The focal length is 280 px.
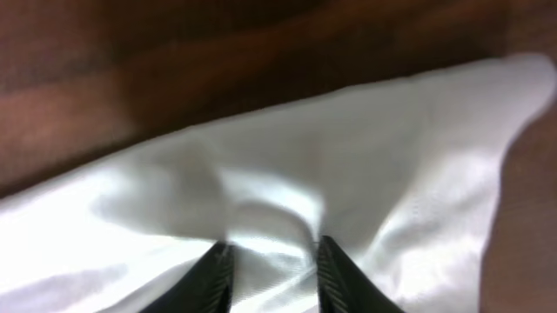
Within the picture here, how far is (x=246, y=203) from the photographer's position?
8.8cm

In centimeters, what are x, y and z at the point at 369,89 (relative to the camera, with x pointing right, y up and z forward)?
(2.5, 1.7, 7.4)

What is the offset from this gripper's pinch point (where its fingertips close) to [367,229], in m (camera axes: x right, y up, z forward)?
(0.031, 0.010, 0.001)

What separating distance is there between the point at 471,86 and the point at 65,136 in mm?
111

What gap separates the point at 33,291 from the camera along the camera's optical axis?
0.10 meters

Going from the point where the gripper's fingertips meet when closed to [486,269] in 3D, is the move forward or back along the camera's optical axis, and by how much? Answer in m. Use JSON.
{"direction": "forward", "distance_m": 0.021}

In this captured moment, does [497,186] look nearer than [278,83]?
No

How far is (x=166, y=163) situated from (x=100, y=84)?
26mm

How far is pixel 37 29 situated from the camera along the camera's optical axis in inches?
2.50

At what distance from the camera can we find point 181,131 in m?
0.08

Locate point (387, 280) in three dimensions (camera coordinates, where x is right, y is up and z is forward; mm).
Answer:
(43, -48, 108)

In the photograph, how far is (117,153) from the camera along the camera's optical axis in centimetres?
8.0

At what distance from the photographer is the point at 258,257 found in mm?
97

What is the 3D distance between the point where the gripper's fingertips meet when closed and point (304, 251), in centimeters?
1.0

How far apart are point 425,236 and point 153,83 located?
0.10m

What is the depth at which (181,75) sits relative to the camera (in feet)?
0.23

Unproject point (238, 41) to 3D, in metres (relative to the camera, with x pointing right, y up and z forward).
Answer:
(-0.009, 0.027, 0.066)

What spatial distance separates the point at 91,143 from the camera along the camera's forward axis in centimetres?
7.8

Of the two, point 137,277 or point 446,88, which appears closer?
point 446,88

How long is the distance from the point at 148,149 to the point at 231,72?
3.2cm

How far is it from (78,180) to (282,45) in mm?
70

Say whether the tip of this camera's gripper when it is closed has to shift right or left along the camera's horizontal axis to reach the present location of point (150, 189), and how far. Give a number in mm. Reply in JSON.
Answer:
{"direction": "left", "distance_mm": 37}

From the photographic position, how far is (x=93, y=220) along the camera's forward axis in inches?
3.47
